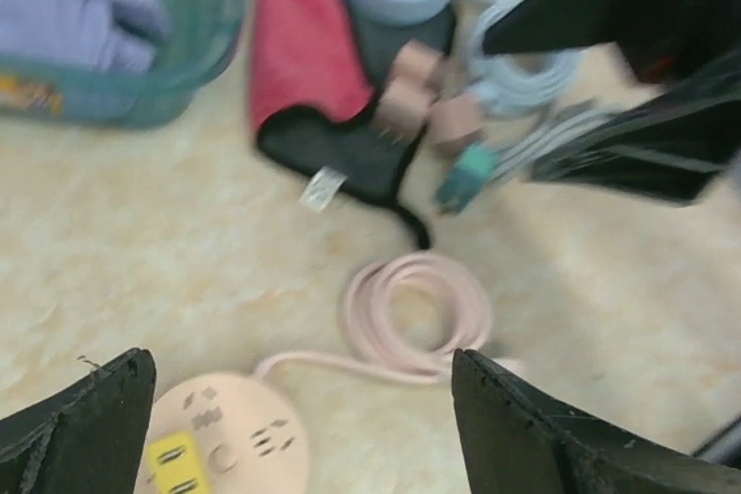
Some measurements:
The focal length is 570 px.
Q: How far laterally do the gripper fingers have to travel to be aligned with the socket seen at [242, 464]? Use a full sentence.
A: The side offset from the fingertips to the socket seen at [242, 464] works out to 3.6 cm to the left.
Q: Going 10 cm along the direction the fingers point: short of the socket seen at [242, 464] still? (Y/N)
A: N
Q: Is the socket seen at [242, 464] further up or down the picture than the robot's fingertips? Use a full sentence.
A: In the picture, the socket seen at [242, 464] appears further down.
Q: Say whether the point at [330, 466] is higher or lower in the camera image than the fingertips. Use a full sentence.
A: In the camera image, the point at [330, 466] appears lower than the fingertips.
